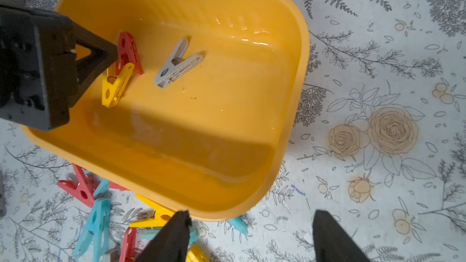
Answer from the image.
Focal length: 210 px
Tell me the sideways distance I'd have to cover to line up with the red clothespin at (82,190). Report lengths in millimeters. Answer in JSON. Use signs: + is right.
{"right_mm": -178}
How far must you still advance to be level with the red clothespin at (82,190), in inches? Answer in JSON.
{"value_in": 3.7}
